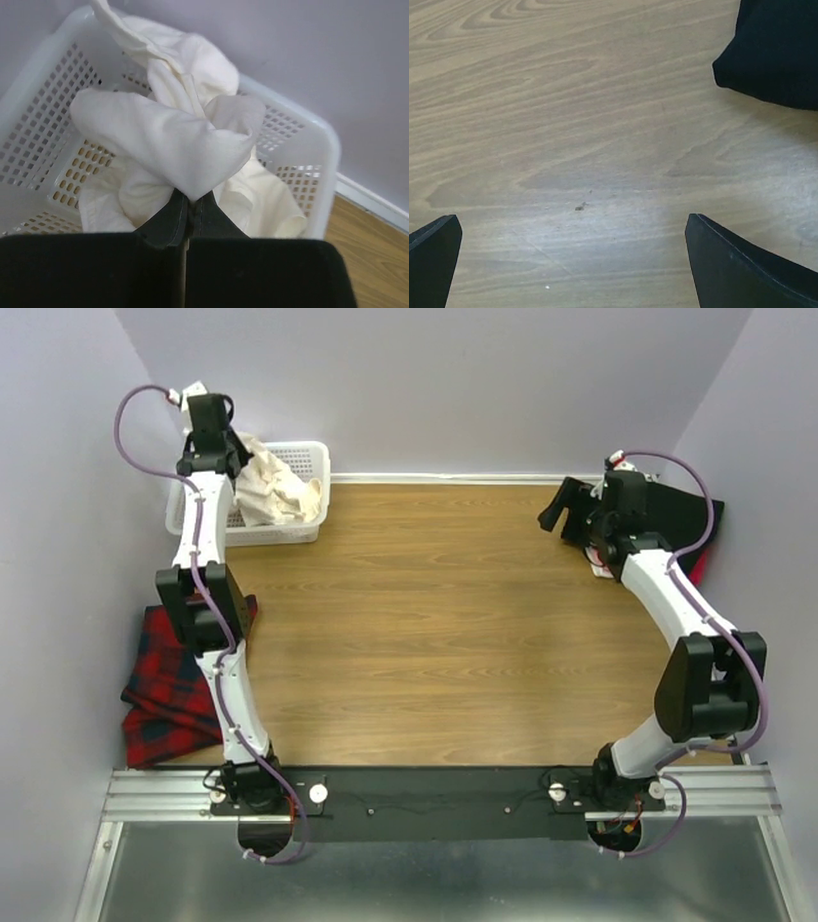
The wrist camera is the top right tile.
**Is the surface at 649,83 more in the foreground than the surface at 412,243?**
no

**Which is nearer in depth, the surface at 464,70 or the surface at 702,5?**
the surface at 702,5

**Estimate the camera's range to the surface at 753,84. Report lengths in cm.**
25.2 cm

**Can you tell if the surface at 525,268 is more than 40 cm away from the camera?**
no

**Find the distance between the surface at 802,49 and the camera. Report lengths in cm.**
22.9 cm

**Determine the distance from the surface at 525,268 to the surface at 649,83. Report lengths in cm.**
19.0 cm

